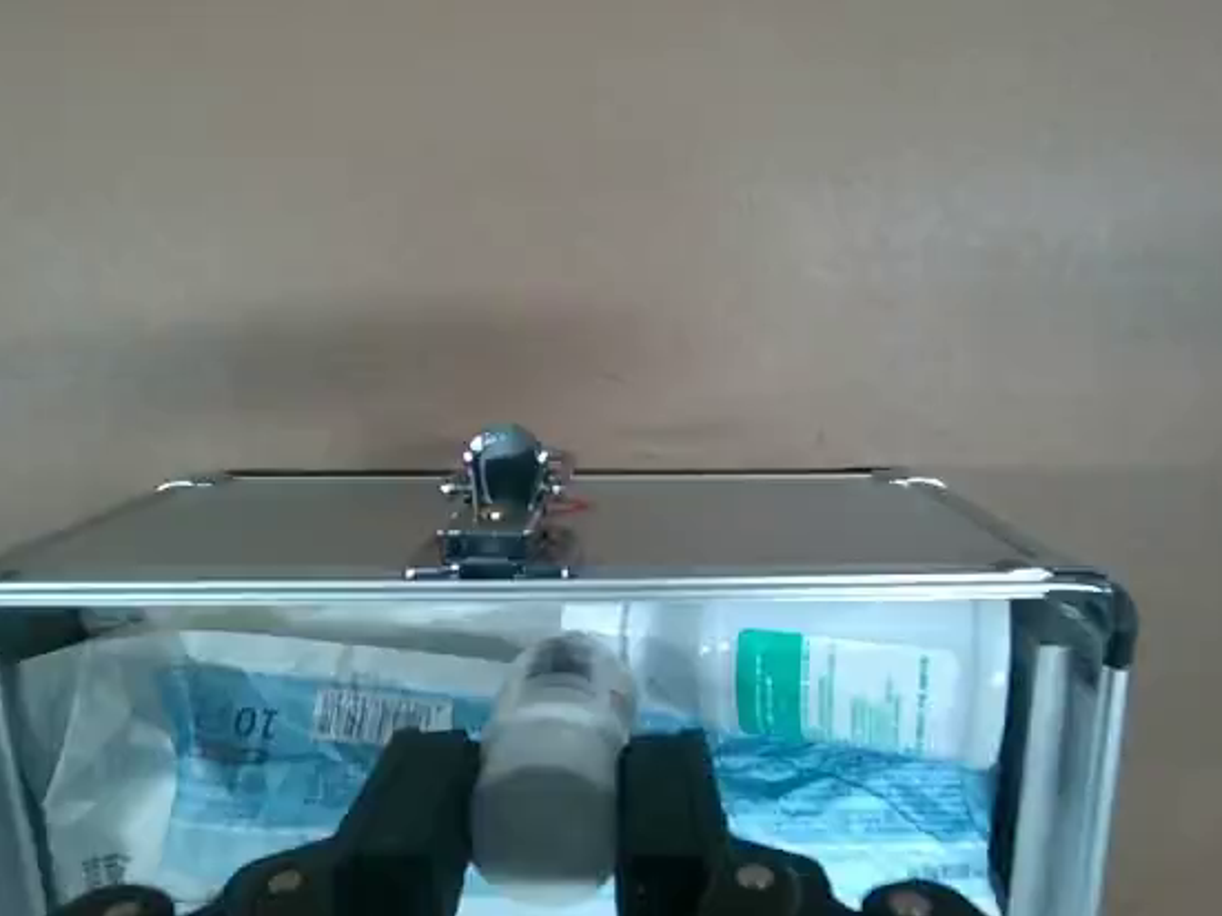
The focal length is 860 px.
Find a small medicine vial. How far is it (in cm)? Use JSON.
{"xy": [546, 757], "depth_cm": 12.8}
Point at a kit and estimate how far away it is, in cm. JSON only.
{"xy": [528, 555], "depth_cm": 17.5}
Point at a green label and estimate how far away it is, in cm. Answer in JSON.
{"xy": [839, 677], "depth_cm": 18.3}
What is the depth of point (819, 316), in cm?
26.9
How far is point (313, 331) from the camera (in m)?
0.276
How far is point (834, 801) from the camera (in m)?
0.192
